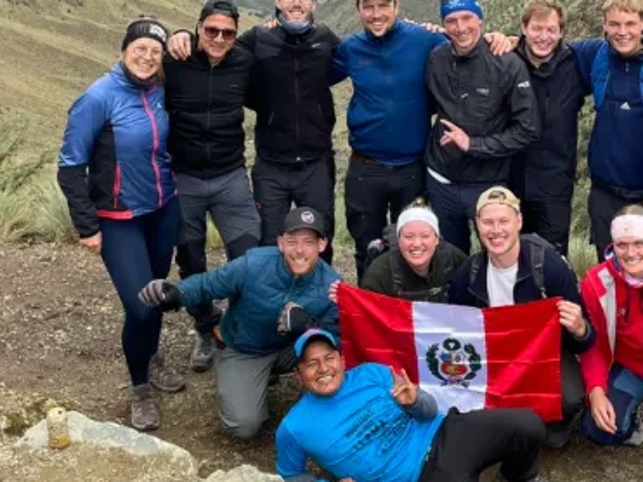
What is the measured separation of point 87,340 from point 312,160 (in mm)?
2660

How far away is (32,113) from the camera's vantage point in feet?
146

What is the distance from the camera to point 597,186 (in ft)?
21.9

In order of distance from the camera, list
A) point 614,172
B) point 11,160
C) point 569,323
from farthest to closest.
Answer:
point 11,160, point 614,172, point 569,323

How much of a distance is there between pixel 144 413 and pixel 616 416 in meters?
3.22

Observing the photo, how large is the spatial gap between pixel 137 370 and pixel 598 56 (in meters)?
3.99

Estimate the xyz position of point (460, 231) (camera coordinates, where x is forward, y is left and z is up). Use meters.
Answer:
(7.05, -1.07, 0.07)

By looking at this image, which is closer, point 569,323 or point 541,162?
point 569,323

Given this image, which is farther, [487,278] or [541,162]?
[541,162]

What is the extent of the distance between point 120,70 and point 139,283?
1.42m

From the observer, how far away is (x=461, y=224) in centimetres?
699

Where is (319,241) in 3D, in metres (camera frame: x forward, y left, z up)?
(6.07, -0.01, 0.00)

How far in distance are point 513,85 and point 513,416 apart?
2.44 metres

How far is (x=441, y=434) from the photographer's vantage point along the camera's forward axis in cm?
541

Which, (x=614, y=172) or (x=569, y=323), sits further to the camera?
(x=614, y=172)

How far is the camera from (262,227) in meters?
7.31

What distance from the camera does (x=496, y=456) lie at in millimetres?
5390

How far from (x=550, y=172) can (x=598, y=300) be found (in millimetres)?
1511

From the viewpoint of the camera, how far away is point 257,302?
6.25 m

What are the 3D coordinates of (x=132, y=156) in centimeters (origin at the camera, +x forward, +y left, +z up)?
(642, 121, 56)

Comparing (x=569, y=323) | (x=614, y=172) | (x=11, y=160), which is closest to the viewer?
(x=569, y=323)

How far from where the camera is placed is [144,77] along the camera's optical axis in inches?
250

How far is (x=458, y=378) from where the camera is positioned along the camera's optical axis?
5.93 meters
